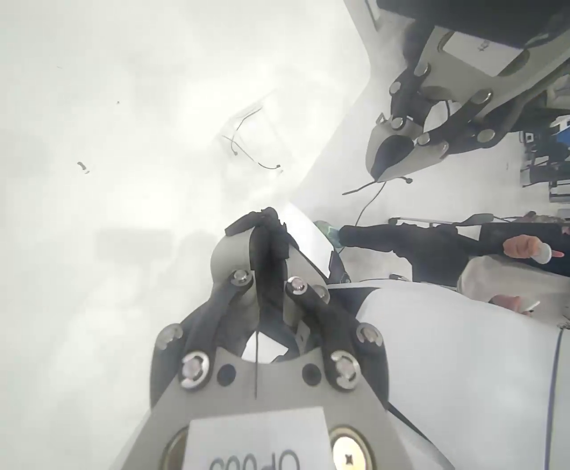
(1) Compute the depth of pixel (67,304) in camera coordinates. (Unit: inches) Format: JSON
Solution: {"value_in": 7.8}
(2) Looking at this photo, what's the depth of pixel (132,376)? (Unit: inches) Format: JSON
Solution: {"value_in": 9.0}
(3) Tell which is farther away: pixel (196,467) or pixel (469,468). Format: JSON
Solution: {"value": "pixel (469,468)"}
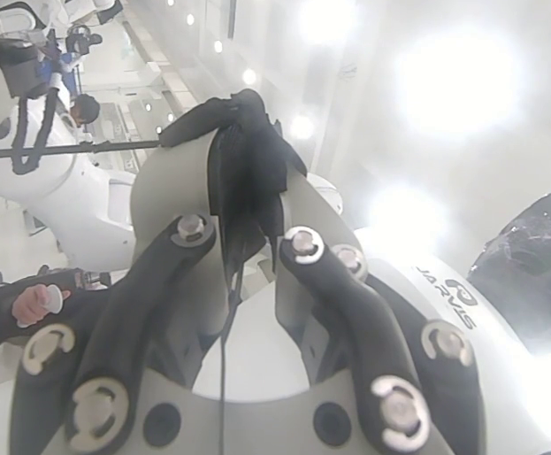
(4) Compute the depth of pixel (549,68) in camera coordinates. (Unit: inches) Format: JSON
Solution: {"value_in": 123.9}
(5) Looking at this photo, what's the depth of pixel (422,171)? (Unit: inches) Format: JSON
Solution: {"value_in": 168.8}
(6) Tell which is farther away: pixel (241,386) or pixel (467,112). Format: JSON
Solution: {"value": "pixel (467,112)"}
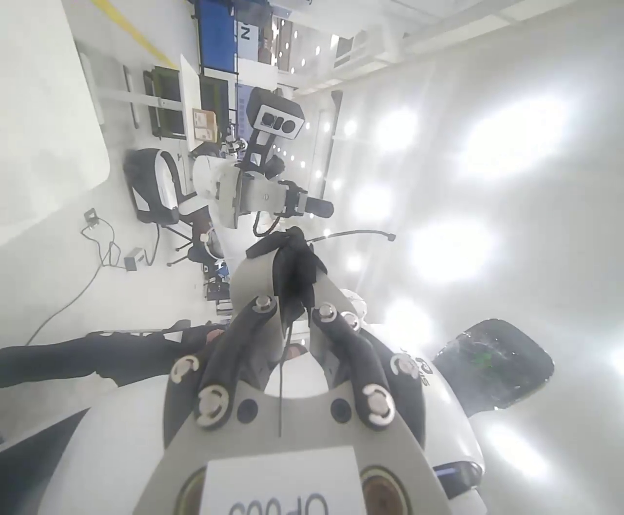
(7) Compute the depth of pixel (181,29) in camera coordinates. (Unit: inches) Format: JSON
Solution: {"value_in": 129.2}
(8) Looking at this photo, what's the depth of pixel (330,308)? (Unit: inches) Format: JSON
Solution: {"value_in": 3.6}
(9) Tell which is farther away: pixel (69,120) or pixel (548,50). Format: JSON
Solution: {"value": "pixel (548,50)"}
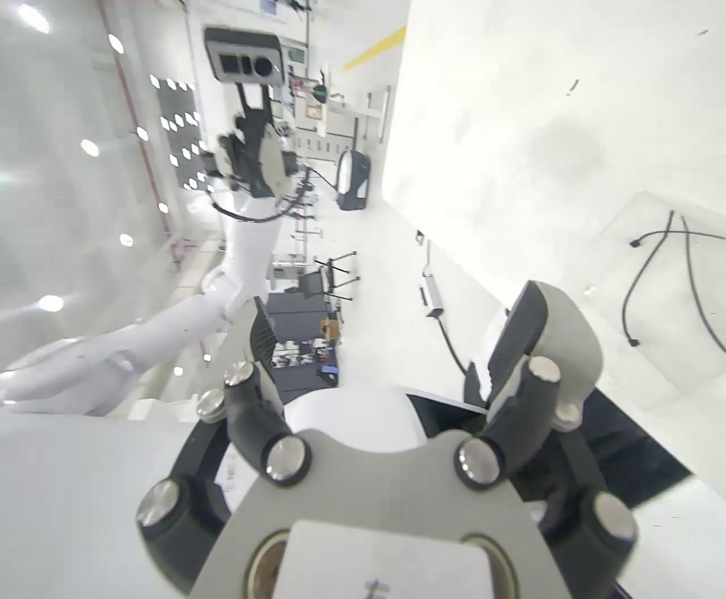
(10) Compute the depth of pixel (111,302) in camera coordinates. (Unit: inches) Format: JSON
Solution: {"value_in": 186.8}
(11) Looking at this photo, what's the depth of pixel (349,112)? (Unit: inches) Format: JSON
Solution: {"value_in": 100.3}
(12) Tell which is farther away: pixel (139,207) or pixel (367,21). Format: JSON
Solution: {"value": "pixel (139,207)"}
